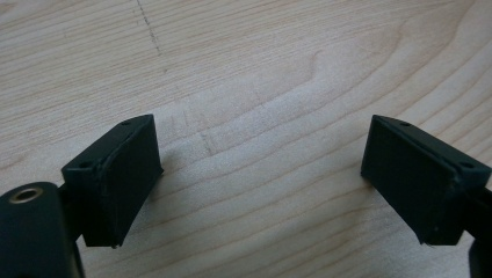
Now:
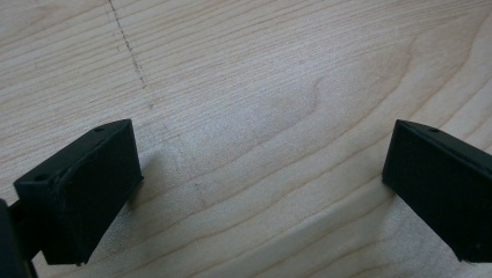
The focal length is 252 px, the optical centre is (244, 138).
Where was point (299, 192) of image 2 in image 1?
[295, 145]
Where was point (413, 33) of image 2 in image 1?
[403, 16]
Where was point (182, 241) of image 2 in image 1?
[190, 182]
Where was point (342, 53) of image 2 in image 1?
[338, 32]
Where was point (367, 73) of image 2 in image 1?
[360, 49]
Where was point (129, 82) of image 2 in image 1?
[146, 50]
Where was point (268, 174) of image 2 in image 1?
[268, 129]
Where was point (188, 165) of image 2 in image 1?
[197, 119]
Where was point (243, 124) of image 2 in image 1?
[246, 87]
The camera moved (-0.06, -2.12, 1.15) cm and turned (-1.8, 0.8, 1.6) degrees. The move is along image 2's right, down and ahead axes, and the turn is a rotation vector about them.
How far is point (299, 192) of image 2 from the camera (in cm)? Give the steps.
In image 1: (295, 145)
Lens distortion: small
Corrected for the turn = (295, 145) rotated by (1.8, -0.8, -1.6) degrees = (291, 136)
Parallax in y = 136 − 192 = -56 px
Pixels from centre = 136 − 138 = -2 px
Depth = (focal length × move down − pixels from centre × move ahead) ÷ parallax = (252 × (-2.12) − (-2) × 1.15) ÷ (-56) = (-534.24 − (-2.3)) ÷ (-56) = -531.94 ÷ (-56) = 9.5 cm
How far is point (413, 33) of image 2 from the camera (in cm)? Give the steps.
In image 1: (403, 16)
Lens distortion: small
Corrected for the turn = (403, 16) rotated by (1.8, -0.8, -1.6) degrees = (397, 3)
Parallax in y = 3 − 33 = -30 px
Pixels from centre = 3 − 138 = -135 px
Depth = (focal length × move down − pixels from centre × move ahead) ÷ parallax = (252 × (-2.12) − (-135) × 1.15) ÷ (-30) = (-534.24 − (-155.25)) ÷ (-30) = -378.99 ÷ (-30) = 12.6 cm
